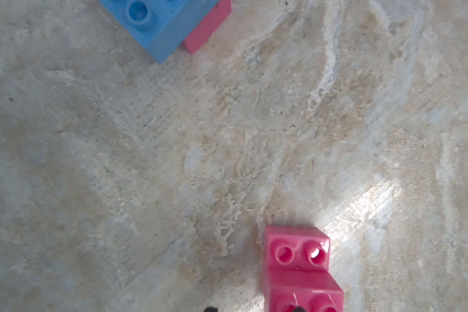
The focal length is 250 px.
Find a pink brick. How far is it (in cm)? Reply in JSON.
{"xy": [307, 289], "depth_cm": 10.2}
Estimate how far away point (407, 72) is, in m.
0.146
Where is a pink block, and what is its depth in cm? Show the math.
Location: (221, 11)
Edges: (187, 49), (230, 0)
Apparent span = √((230 - 187)² + (49 - 0)²) = 65 px
True span ≈ 3.2 cm
Distance from the camera = focal length · true span / apparent span = 250 · 3.2 / 65 = 12.3 cm
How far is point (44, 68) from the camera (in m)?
0.135
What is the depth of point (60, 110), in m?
0.136
